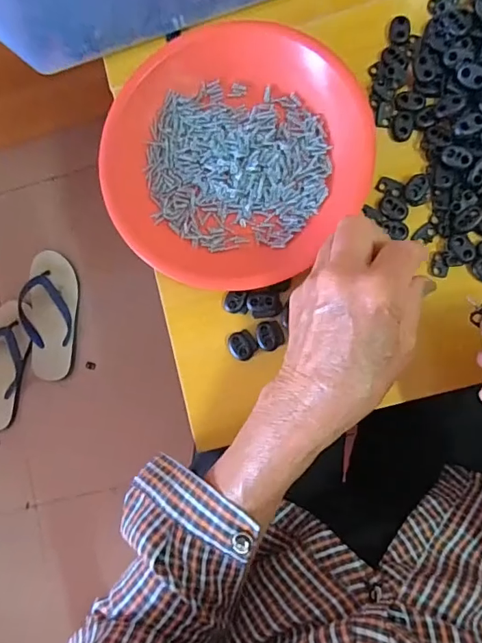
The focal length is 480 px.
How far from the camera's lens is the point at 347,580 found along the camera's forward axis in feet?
1.053

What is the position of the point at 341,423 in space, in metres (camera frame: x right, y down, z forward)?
(0.056, 0.057, 0.269)

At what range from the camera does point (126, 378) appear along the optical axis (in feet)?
2.934

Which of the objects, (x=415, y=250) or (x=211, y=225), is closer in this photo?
(x=415, y=250)

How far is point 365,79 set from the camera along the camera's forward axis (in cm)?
36.4

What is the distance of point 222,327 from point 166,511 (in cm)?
13.3

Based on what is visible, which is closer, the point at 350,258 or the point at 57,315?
the point at 350,258

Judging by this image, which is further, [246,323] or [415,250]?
[246,323]

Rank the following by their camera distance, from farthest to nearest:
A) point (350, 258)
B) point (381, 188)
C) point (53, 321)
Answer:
point (53, 321) → point (381, 188) → point (350, 258)

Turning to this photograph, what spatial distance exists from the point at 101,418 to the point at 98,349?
0.127 meters

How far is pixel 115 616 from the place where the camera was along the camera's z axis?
30.6cm

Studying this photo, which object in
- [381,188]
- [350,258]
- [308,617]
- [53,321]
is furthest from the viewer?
[53,321]

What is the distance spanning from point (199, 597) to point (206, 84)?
36.2 cm

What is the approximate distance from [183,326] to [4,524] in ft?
2.364

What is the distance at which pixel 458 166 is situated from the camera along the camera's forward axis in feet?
1.111

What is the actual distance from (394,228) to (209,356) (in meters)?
0.164

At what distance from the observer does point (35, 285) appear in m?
0.867

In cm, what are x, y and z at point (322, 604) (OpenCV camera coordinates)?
(5.3, 18.3, 31.3)

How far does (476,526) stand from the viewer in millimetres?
352

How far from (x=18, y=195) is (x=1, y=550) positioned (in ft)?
2.126

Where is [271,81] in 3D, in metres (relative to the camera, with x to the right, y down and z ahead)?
(0.023, -0.184, 0.371)

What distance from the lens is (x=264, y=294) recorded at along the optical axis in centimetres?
34.6

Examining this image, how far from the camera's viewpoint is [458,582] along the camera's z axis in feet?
1.026
